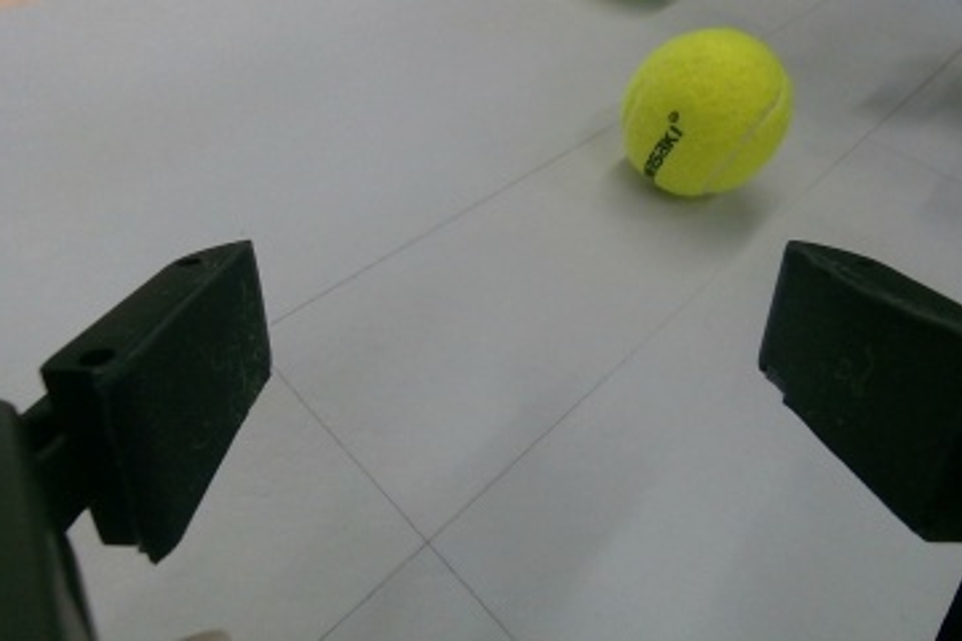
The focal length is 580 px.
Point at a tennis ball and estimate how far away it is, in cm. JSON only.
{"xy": [709, 100], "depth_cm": 21.2}
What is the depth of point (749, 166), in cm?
22.8
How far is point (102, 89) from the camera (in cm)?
28.1
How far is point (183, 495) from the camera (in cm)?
7.5
